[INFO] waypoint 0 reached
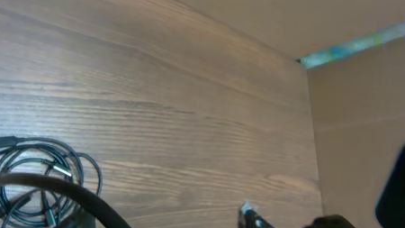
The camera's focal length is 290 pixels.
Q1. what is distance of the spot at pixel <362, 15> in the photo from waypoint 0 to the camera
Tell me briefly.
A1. Around 774 mm.

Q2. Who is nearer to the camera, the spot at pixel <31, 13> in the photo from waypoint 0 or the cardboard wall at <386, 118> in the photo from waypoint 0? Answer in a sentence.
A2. The spot at pixel <31, 13> in the photo from waypoint 0 is closest.

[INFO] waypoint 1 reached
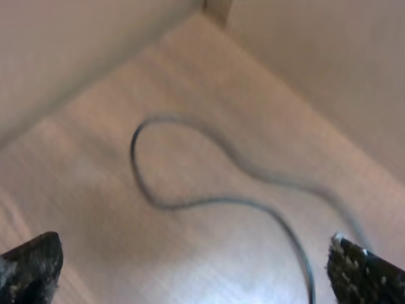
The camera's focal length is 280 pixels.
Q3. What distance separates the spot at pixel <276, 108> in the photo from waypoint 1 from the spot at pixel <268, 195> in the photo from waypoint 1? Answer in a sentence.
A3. That's roughly 129 mm.

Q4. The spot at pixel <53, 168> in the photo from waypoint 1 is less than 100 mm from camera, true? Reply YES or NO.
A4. NO

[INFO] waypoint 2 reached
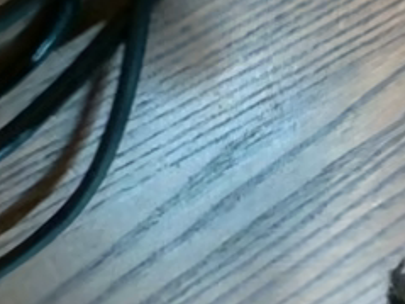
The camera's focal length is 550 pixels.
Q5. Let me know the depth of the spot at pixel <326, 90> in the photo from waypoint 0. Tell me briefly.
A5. Roughly 976 mm from the viewpoint.

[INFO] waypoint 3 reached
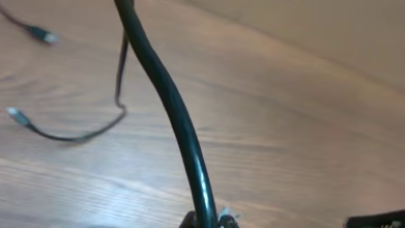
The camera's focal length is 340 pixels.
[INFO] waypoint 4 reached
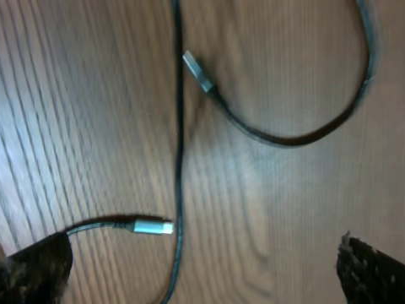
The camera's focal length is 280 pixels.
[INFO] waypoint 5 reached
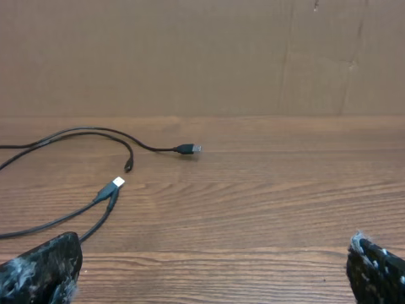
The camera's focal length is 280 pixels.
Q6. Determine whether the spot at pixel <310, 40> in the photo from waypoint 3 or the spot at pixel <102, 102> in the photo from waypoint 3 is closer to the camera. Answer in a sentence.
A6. The spot at pixel <102, 102> in the photo from waypoint 3 is closer.

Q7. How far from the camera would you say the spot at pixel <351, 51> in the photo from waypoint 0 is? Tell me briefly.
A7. Maybe 935 mm.

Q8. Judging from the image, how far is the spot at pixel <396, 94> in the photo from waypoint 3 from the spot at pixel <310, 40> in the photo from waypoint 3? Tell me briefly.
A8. Estimated: 324 mm.

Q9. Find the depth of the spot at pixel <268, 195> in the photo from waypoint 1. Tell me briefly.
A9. Roughly 352 mm.

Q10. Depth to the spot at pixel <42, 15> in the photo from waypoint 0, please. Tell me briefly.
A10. 450 mm.

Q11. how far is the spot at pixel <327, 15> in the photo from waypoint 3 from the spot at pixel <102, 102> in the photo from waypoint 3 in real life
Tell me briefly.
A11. Best guess: 474 mm.

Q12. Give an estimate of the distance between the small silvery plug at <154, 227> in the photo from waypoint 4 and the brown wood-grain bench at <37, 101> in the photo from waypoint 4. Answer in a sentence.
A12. They're about 117 mm apart.

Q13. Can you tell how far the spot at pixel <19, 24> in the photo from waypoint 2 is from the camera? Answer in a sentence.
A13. I'd say 107 mm.

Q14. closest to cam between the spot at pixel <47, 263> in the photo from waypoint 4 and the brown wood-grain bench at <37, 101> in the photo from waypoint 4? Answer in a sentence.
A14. I'd say the spot at pixel <47, 263> in the photo from waypoint 4.

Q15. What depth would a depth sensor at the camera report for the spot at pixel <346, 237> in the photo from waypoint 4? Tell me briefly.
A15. Estimated at 231 mm.

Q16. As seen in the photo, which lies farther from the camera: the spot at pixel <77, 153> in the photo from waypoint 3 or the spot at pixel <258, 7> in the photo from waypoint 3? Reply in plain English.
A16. The spot at pixel <258, 7> in the photo from waypoint 3, by depth.

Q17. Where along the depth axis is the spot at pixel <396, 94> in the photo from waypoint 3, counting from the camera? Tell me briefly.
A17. Estimated at 884 mm.

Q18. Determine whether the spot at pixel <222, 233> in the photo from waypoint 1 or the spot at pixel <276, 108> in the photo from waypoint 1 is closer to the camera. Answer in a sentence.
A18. The spot at pixel <222, 233> in the photo from waypoint 1 is closer to the camera.

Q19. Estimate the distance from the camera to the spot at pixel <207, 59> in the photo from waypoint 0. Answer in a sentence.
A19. That's 700 mm.

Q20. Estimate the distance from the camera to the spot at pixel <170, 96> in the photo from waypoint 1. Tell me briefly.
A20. 382 mm from the camera.

